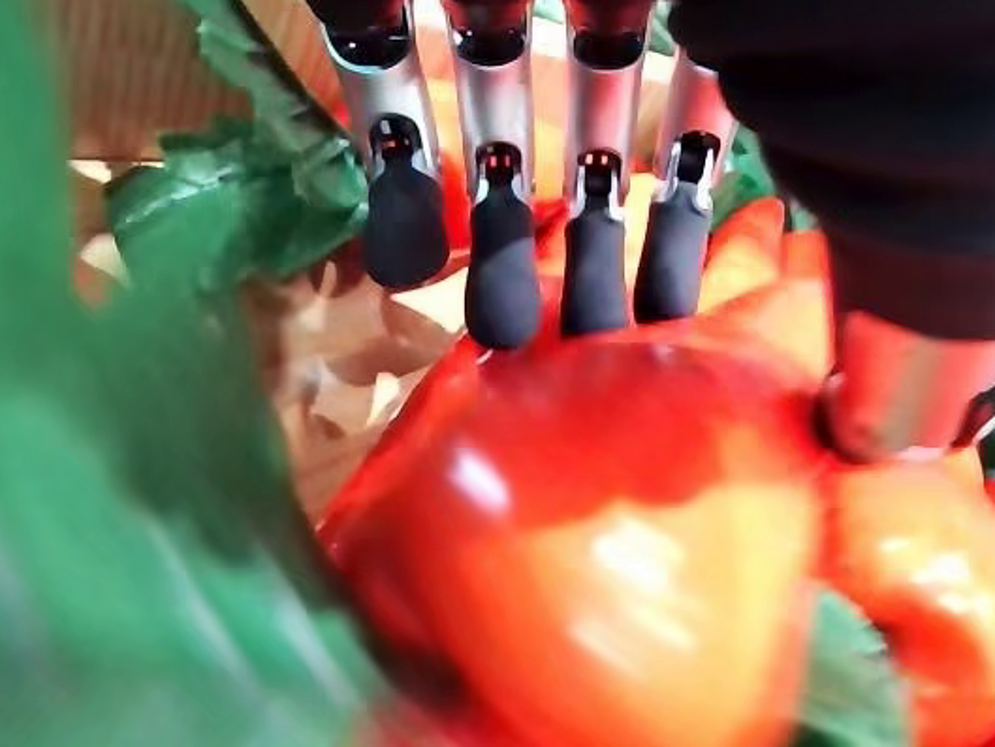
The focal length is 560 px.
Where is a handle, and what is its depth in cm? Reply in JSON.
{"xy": [670, 260], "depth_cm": 12.7}
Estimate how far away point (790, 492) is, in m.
0.09
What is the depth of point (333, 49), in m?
0.10
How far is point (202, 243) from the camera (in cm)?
10.2
